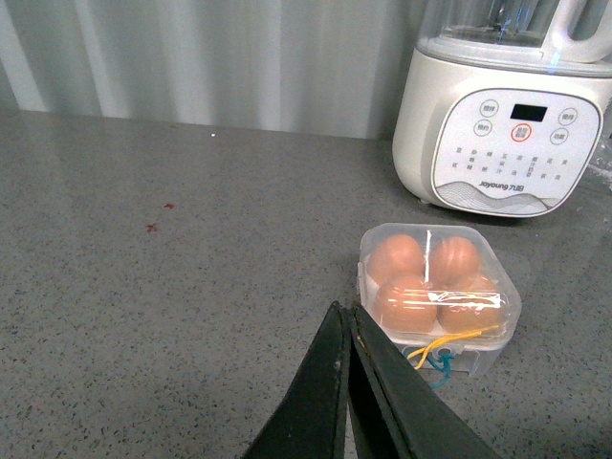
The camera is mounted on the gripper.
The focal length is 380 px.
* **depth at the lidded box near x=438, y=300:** 234mm
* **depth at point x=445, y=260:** 279mm
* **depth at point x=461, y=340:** 238mm
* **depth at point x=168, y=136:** 646mm
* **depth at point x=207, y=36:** 602mm
